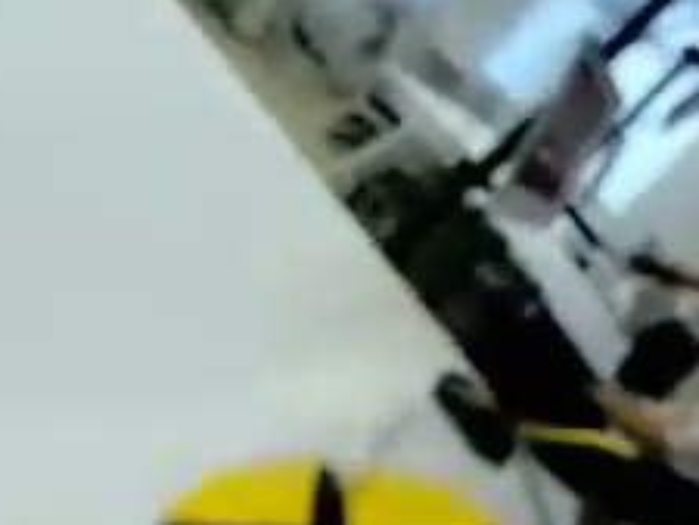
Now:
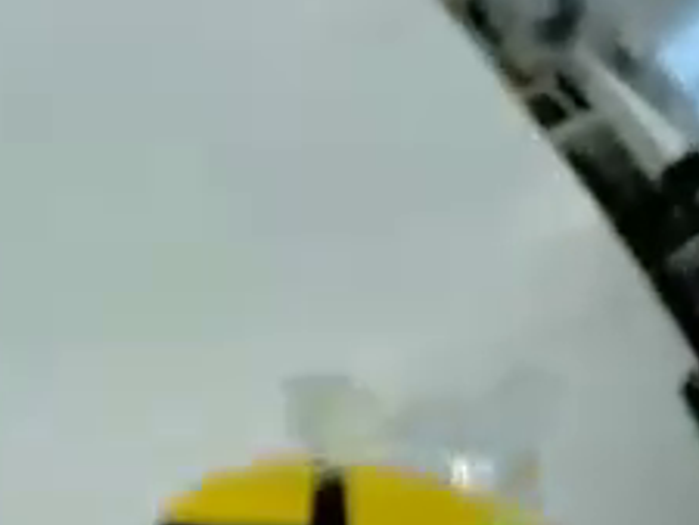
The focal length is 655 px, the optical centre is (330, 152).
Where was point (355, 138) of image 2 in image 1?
[45, 172]
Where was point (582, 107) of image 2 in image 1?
[393, 122]
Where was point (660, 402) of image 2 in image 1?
[399, 407]
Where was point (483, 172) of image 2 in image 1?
[199, 196]
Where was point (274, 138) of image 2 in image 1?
out of view
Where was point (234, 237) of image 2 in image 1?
out of view
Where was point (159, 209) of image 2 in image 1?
out of view
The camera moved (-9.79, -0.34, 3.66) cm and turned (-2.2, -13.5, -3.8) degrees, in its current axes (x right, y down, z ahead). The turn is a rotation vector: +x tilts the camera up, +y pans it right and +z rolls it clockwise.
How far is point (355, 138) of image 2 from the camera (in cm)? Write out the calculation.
Same point in image 1: (45, 172)
Lens distortion: too large to triangulate
Estimated depth: about 37.5 cm
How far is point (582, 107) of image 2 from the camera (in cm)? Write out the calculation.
Same point in image 1: (393, 122)
Lens distortion: too large to triangulate
Estimated depth: about 199.3 cm
